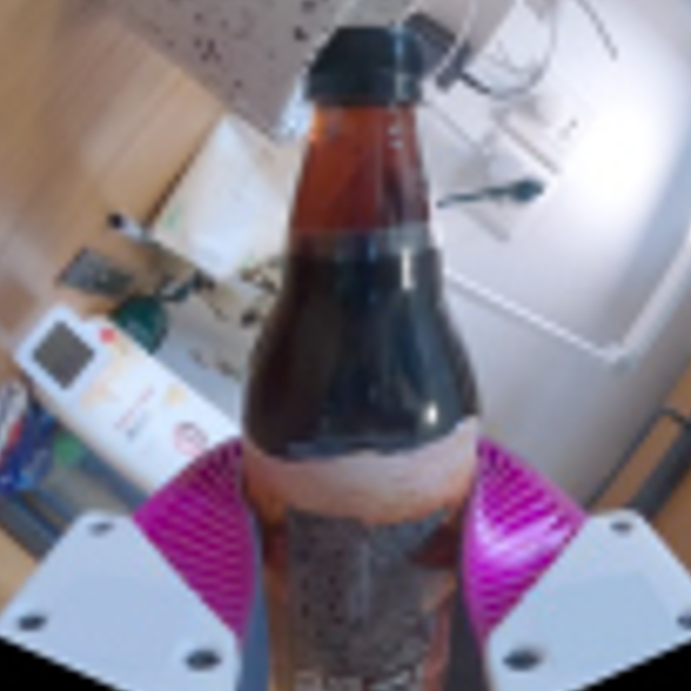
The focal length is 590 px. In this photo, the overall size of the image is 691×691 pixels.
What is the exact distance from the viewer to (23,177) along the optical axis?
170 millimetres

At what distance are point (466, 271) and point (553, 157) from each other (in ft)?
0.511

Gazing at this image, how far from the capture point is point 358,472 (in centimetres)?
10.0

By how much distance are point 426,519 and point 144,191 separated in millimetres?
250

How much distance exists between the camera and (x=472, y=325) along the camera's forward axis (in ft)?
1.986

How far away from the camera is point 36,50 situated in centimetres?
12.6

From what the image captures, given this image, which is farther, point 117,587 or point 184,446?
point 184,446

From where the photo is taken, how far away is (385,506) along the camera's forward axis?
10.2cm

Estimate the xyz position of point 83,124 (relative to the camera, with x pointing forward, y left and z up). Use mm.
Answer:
(181, 93, 73)

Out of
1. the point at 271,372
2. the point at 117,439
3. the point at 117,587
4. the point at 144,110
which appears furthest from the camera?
the point at 117,439

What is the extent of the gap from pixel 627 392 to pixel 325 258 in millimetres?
627

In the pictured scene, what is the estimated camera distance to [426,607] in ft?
0.367

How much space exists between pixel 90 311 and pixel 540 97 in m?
0.493

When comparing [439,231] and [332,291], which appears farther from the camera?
[439,231]

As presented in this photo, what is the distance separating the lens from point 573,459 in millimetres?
636

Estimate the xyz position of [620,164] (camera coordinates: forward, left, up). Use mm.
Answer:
(584, -311, 189)

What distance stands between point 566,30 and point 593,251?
25.4cm

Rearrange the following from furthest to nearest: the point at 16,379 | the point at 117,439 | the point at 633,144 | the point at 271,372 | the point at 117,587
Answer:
the point at 633,144
the point at 117,439
the point at 16,379
the point at 271,372
the point at 117,587

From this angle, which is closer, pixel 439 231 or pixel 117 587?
pixel 117 587

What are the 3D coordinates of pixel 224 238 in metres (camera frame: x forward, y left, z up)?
(0.338, 0.072, 0.062)

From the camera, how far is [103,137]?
204 millimetres

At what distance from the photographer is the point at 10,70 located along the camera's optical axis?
0.122m

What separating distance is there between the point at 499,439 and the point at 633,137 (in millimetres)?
372
